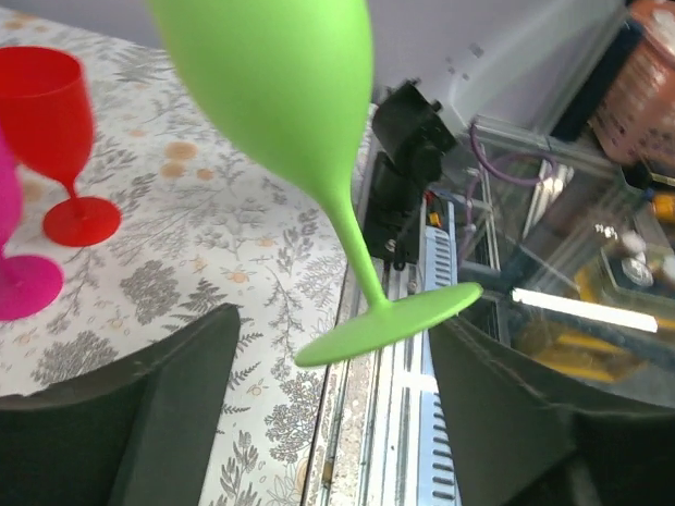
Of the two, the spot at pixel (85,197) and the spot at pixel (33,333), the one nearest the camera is the spot at pixel (33,333).
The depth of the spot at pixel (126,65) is 66.3 centimeters.
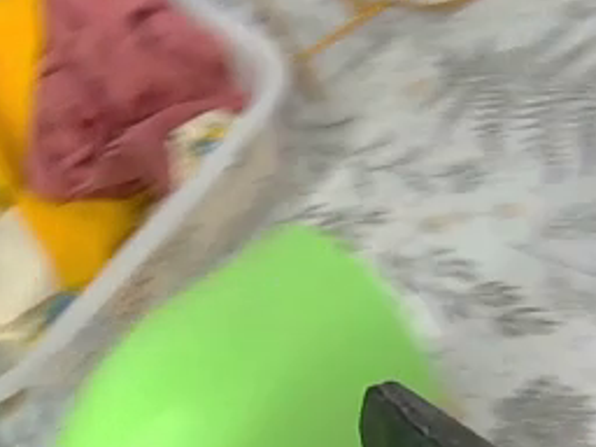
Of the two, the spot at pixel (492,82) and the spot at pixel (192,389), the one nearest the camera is the spot at pixel (192,389).
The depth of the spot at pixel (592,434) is 44.7 centimeters.
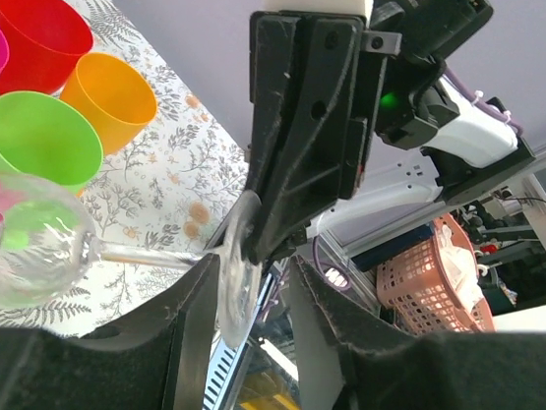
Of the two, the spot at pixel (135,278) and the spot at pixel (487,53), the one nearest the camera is the spot at pixel (135,278).
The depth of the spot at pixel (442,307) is 86.5 centimeters.
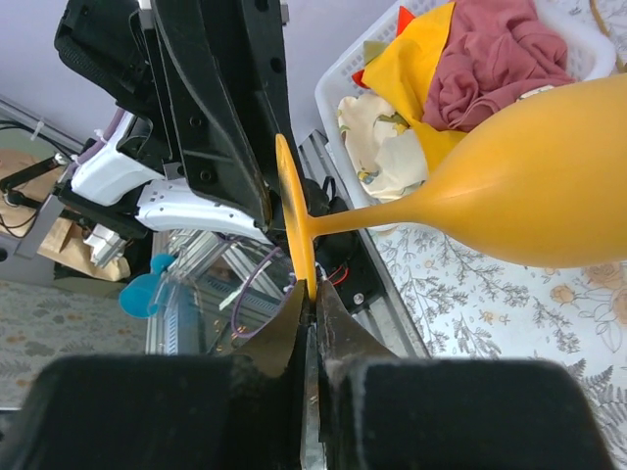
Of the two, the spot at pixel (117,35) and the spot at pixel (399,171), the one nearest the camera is the spot at pixel (117,35).
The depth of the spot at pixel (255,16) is 19.2 centimeters.
